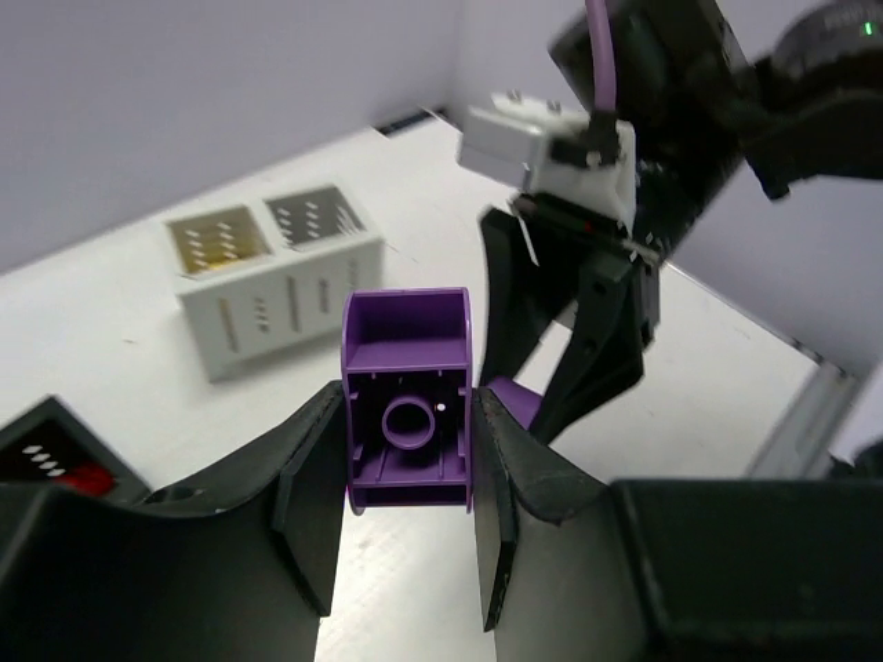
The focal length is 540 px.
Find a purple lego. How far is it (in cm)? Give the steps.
Pixel: (406, 355)
Edge pixels: (405, 289), (410, 503)
Size in the image = √((410 − 405)² + (503 − 289)²) = 214 px
True size ≈ 5.7 cm
Depth = focal length × true size / size in the image = 540 × 5.7 / 214 = 14.4 cm
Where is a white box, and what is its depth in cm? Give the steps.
Pixel: (268, 268)
Edge pixels: (180, 301), (381, 250)
Size in the image = √((381 − 180)² + (301 − 250)²) = 207 px
True size ≈ 18.4 cm
Depth = focal length × true size / size in the image = 540 × 18.4 / 207 = 48.0 cm
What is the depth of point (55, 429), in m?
0.37
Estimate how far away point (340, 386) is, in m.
0.14
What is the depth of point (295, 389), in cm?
54.9
